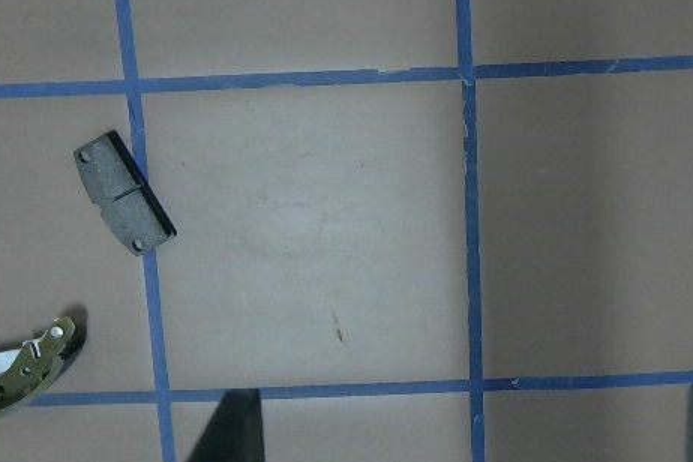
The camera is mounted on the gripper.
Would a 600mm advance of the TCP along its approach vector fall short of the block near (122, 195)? no
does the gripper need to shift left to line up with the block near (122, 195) yes
